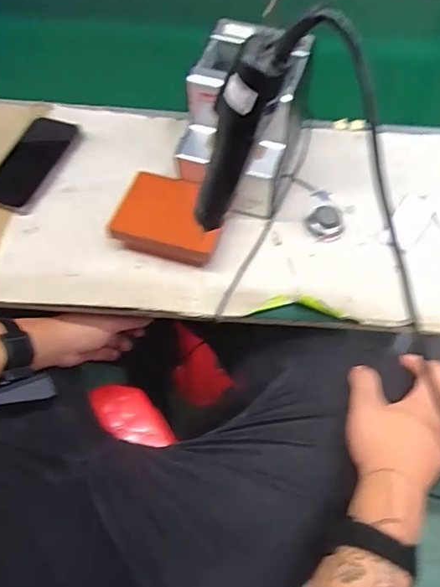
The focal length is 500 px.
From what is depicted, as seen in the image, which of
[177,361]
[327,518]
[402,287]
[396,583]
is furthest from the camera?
[177,361]

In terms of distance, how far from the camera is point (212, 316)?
586 millimetres

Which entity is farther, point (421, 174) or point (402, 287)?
point (421, 174)

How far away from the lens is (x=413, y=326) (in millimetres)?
568

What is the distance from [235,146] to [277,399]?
28.1cm

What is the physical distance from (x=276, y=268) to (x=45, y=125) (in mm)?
434

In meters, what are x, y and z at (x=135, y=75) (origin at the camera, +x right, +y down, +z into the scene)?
(-0.168, -0.433, 1.021)

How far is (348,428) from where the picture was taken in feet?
1.472

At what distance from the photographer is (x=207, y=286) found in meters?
0.609

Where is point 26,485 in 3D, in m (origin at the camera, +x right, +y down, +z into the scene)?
(-0.182, 0.181, 0.473)

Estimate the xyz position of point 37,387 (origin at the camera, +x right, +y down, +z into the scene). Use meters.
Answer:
(-0.209, 0.107, 0.578)

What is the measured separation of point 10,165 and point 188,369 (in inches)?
26.10

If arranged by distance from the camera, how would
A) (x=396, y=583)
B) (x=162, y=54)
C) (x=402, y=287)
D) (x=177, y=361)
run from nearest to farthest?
(x=396, y=583), (x=402, y=287), (x=162, y=54), (x=177, y=361)

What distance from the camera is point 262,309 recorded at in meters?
0.582

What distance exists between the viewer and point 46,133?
76.8 centimetres

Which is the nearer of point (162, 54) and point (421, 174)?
point (421, 174)

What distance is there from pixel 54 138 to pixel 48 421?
417 millimetres

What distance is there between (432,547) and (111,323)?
0.974 meters

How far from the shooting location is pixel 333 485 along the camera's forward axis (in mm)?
447

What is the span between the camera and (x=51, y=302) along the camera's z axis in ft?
1.985

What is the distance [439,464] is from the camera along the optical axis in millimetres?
433

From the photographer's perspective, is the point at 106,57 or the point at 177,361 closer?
the point at 106,57

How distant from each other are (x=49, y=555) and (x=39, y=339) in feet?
0.845
